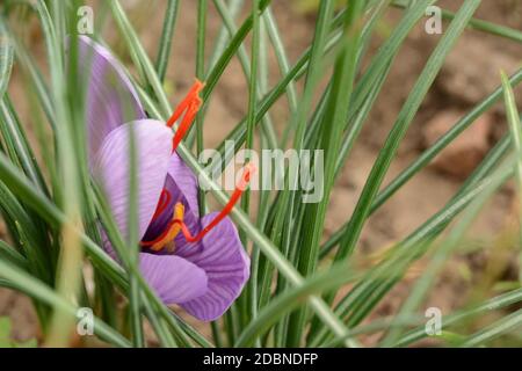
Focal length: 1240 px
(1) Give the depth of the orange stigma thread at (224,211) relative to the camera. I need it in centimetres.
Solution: Roughly 21.9 centimetres.
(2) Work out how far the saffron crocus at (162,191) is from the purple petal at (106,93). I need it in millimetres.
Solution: Roughly 22 millimetres.
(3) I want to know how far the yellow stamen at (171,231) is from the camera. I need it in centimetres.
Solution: 23.6 centimetres or so.
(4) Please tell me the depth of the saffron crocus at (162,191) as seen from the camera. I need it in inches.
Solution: Estimated at 9.6 inches.
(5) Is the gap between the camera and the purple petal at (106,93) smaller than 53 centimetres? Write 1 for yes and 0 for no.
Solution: 1
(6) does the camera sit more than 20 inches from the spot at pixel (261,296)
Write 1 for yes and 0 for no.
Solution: 0
